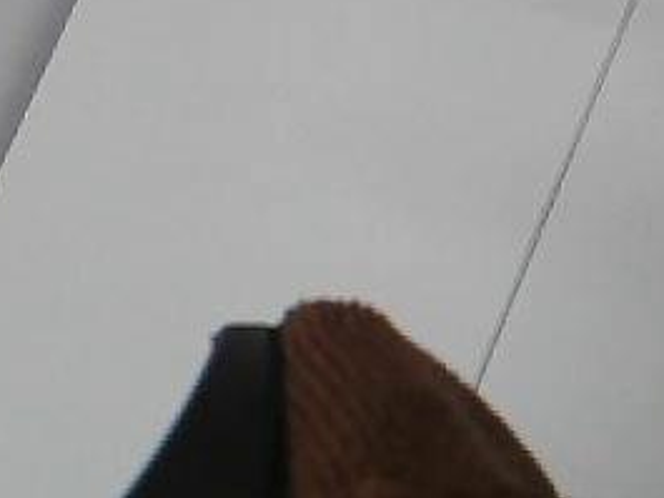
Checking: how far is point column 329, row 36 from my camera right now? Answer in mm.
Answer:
850 mm.
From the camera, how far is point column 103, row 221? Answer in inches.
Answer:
38.2 in.
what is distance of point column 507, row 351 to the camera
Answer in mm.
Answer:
694 mm.
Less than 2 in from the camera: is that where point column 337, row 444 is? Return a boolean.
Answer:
False
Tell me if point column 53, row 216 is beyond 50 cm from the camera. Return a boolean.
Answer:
True
